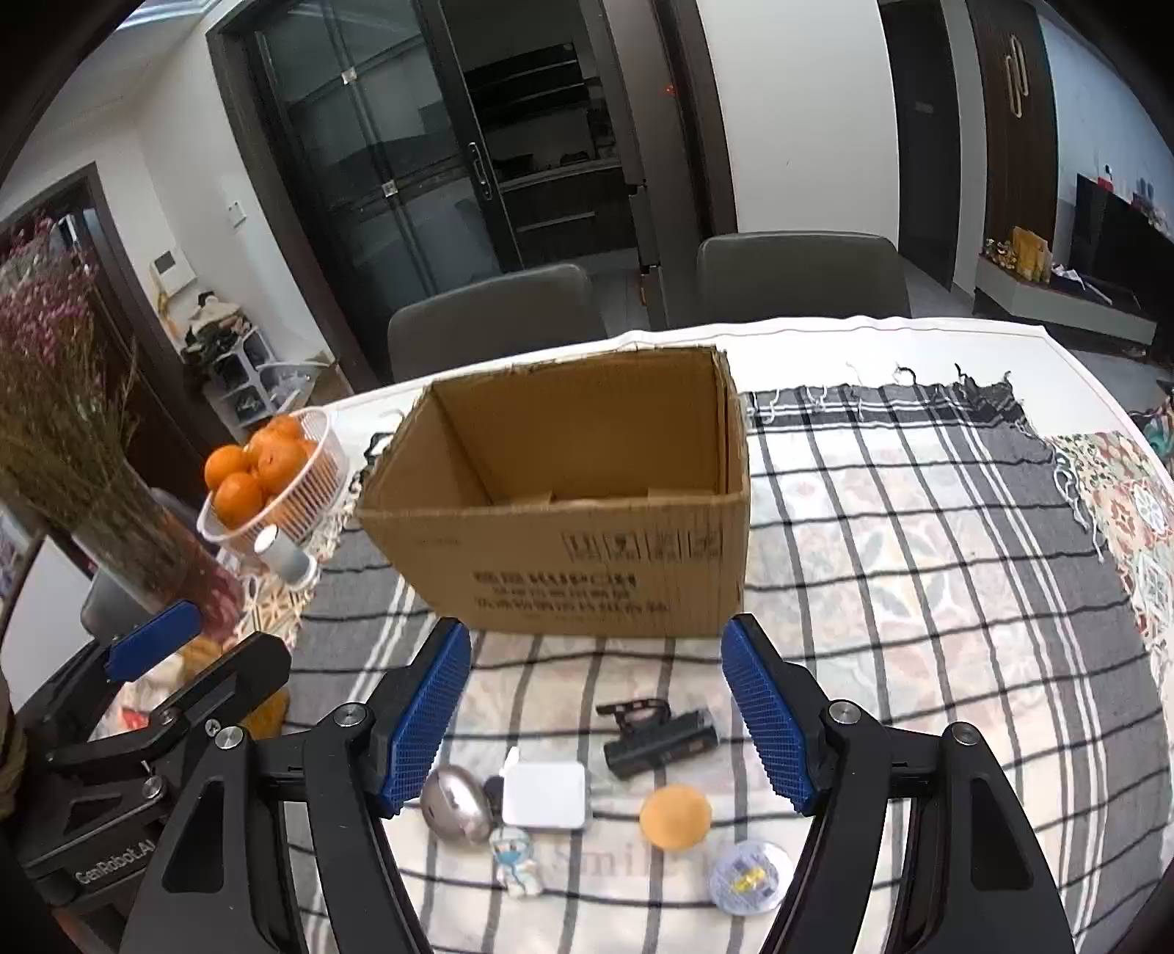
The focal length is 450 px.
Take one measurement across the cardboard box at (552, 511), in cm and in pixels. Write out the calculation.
Real size ≈ 19.7 cm
Opposite edges: (552, 362), (552, 633)
Apparent size = 633 − 362 = 271 px
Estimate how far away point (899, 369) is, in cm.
46.3
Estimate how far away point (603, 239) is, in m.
2.897
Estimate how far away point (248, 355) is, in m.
1.369
